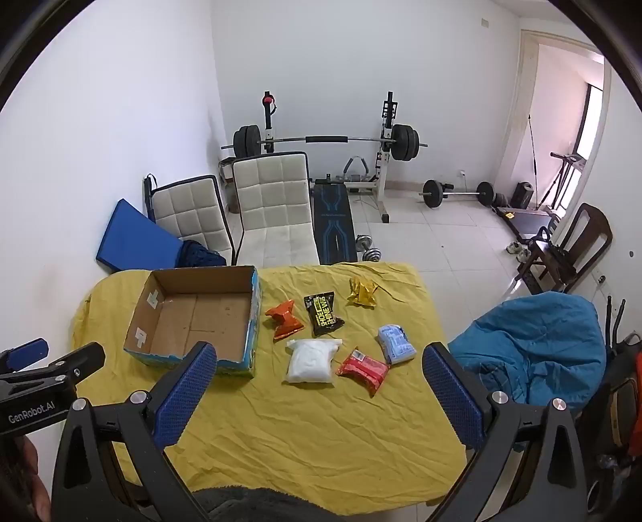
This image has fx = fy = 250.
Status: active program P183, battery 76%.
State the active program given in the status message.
The active program is P183.
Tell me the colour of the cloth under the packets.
The cloth is yellow.
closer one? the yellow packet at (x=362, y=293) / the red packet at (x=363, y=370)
red packet
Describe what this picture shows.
A gripper is held over a cloth-covered surface with an open box and several small packets, in a white-walled room with exercise equipment and chairs.
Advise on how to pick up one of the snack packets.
Grip it gently to avoid crushing it.
